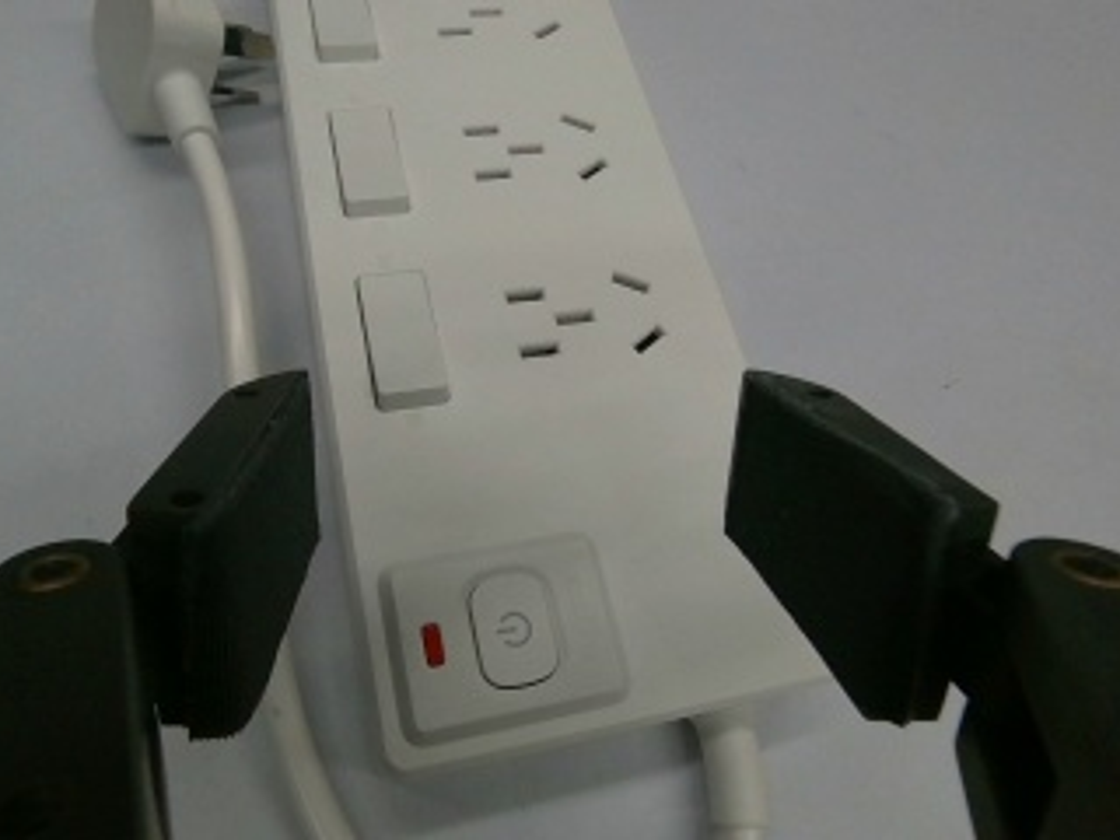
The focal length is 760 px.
<question>Does the width of the power button exceed 1 in?</question>
<answer>No</answer>
<question>I'd like the distance from the camera to the power button.</question>
<answer>Approx. 4.9 in</answer>
<question>Actual length of the power button, please.</question>
<answer>Approx. 0.7 in</answer>
<question>Tell me how far into the scene the plug sits, measured from the camera.</question>
<answer>Approx. 6.5 in</answer>
<question>Estimate depth: the white power strip.</question>
<answer>Approx. 5.8 in</answer>
